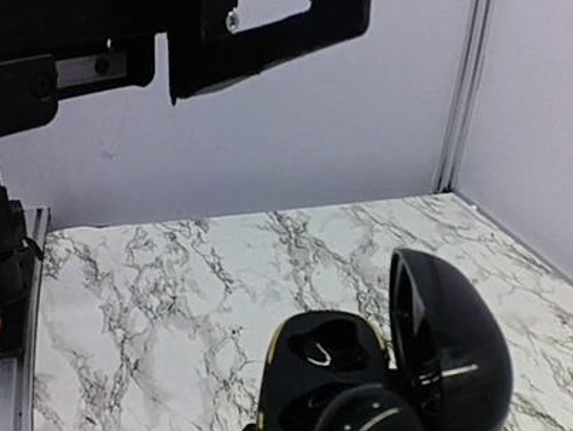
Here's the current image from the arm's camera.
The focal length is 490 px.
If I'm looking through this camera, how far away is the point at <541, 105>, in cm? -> 70.3 centimeters
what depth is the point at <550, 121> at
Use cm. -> 68.9 centimeters
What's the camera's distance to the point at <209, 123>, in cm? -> 73.4 centimeters
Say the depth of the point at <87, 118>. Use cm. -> 66.3 centimeters
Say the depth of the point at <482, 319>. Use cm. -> 7.5 centimeters
